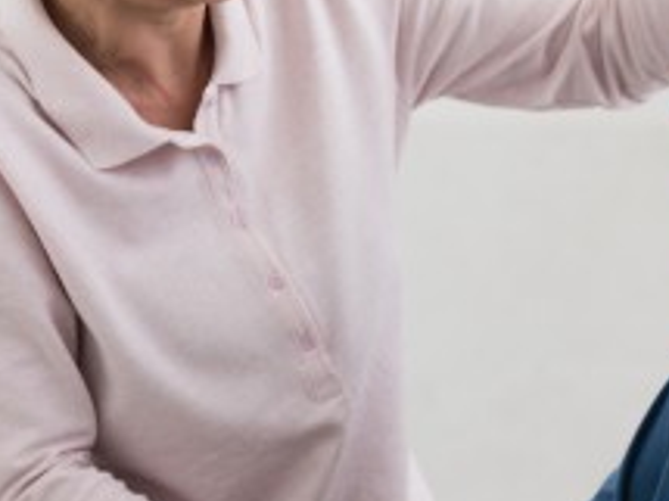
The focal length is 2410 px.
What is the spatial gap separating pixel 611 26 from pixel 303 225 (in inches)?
12.3

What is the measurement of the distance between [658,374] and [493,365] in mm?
257

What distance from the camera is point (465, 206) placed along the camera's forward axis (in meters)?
3.39

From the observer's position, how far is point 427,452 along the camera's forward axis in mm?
3368

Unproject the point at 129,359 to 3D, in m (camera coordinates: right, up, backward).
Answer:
(-0.15, -0.08, -1.79)

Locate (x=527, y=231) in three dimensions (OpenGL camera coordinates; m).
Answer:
(0.27, 0.03, -3.42)

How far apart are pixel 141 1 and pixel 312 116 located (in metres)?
0.17

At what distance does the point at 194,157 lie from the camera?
183cm

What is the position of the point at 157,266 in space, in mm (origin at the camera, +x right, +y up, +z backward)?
(-134, -12, -1819)

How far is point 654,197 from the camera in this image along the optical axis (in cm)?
348

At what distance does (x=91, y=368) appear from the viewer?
6.04 feet

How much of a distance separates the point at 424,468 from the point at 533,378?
0.22 m

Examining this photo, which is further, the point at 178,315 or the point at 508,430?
the point at 508,430

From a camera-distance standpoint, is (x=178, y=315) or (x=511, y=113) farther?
(x=511, y=113)

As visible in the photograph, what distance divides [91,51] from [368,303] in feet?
0.96

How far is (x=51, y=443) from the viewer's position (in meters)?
1.78

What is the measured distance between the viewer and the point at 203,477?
1.86 metres

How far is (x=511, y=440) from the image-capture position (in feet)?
11.2

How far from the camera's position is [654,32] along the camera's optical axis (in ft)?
6.31

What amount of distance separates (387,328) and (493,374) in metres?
1.52
